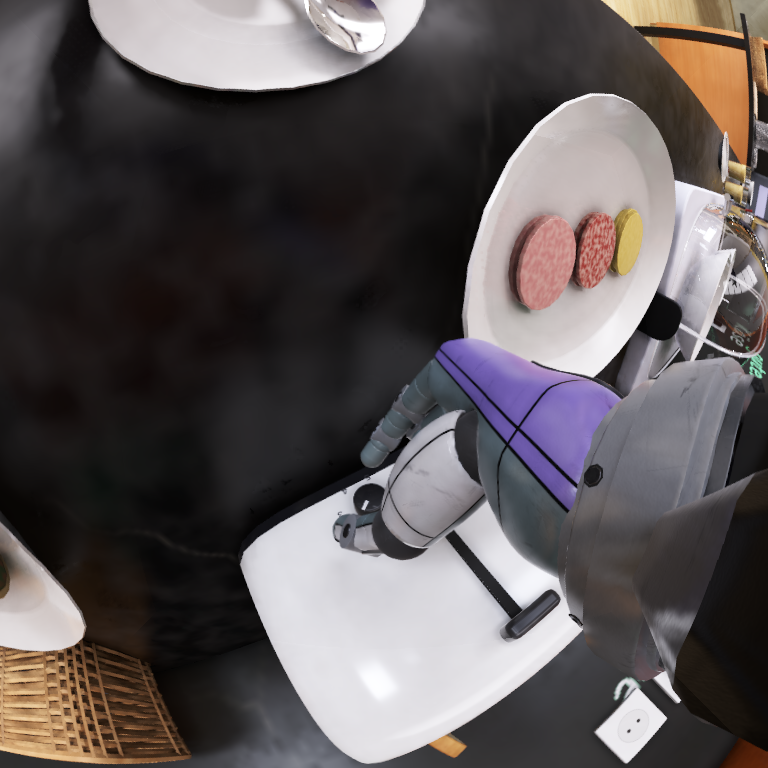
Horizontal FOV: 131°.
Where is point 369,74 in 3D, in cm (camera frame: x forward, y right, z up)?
(10.8, -0.7, 14.2)

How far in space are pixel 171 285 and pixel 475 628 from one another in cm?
22.9

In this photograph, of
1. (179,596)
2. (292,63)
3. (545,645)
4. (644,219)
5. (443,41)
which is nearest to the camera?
(292,63)

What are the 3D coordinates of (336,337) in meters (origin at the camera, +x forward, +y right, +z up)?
(0.180, -0.026, 0.025)

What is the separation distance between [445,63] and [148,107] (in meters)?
0.143

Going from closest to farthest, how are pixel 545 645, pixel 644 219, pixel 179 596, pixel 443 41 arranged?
1. pixel 443 41
2. pixel 545 645
3. pixel 179 596
4. pixel 644 219

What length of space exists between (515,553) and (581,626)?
0.149 m

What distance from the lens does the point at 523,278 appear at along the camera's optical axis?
0.665 ft

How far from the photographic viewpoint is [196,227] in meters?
0.115

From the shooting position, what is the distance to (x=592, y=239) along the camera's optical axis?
0.223 meters

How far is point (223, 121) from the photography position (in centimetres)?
9.5

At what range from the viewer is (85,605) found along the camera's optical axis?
0.172 m

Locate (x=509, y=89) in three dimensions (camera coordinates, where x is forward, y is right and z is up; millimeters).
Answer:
(140, 77, 180)

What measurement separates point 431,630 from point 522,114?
31.4cm

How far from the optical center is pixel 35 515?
12.1 cm

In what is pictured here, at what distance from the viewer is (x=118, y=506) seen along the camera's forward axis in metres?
0.156

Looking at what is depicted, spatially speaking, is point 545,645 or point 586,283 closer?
point 545,645

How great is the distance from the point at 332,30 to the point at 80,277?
5.51 inches

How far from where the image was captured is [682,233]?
0.940ft

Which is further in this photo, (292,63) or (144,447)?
(144,447)

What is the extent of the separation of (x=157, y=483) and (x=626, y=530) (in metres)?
0.217

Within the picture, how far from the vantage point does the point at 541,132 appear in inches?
5.06

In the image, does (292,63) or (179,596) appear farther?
(179,596)
